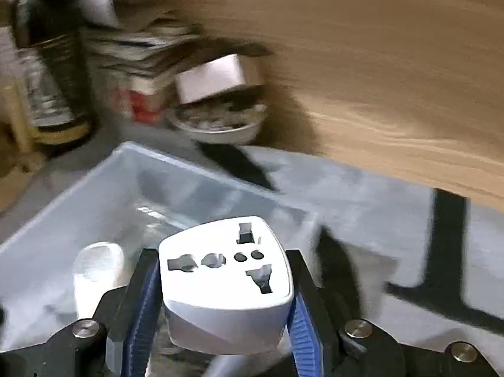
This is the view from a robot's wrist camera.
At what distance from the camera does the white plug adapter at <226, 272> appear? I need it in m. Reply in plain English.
The distance from the camera to the white plug adapter at <226, 272> is 0.103 m.

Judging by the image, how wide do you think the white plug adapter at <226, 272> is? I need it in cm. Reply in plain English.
Edge to edge, the white plug adapter at <226, 272> spans 3.7 cm.

